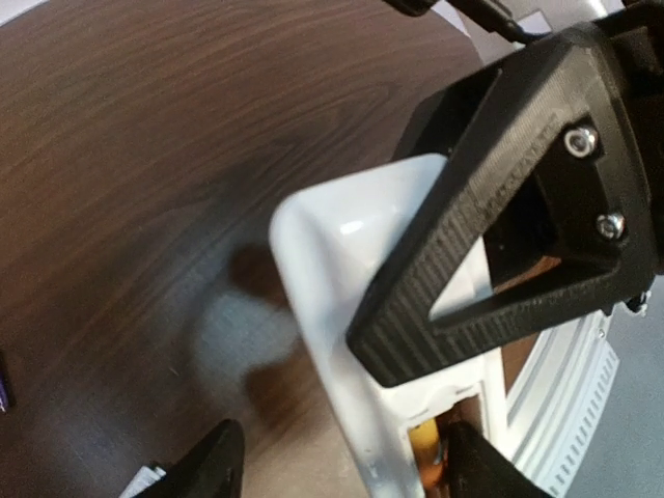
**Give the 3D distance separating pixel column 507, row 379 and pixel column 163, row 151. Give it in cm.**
33.3 cm.

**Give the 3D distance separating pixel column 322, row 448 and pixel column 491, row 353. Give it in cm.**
16.3 cm.

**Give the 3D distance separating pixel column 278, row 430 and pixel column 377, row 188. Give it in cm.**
18.3 cm.

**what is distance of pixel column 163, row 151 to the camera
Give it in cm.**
24.0 cm.

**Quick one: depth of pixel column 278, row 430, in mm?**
198 mm.

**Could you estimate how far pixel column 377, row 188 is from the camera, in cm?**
6.7 cm.

